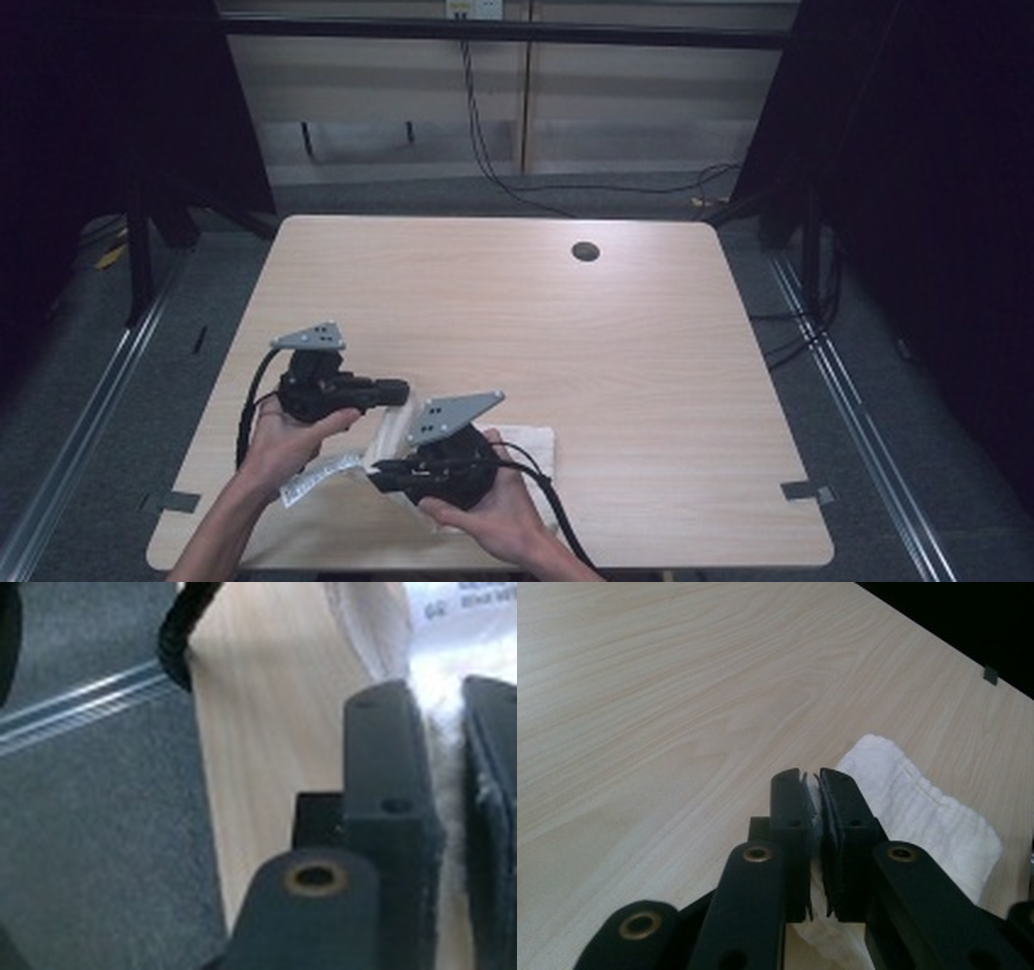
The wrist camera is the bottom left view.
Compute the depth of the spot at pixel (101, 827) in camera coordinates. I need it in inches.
That's 47.0 inches.
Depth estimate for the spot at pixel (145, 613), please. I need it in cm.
Close to 148.2 centimeters.
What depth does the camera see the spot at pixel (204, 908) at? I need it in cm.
The camera is 105.4 centimeters from the spot at pixel (204, 908).
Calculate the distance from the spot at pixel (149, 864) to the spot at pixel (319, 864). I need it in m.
Around 1.066 meters, point to point.
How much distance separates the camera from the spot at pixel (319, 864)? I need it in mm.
It's about 73 millimeters away.
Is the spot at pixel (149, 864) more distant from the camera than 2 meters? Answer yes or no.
no
